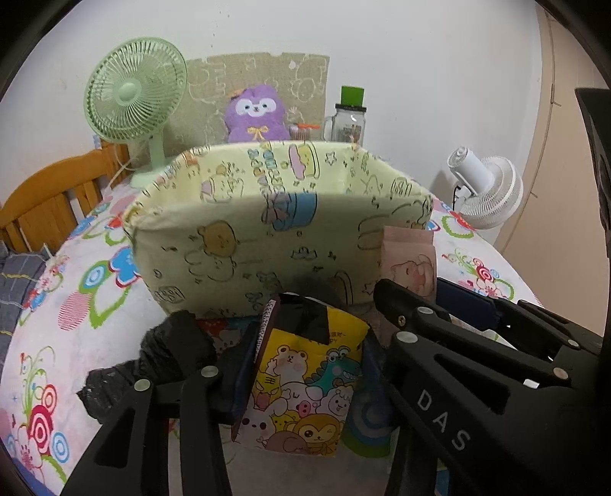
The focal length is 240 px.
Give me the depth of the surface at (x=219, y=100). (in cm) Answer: 46.3 cm
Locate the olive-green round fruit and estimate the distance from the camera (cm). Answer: I don't see any olive-green round fruit in this image.
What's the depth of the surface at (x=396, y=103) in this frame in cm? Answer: 54.8 cm
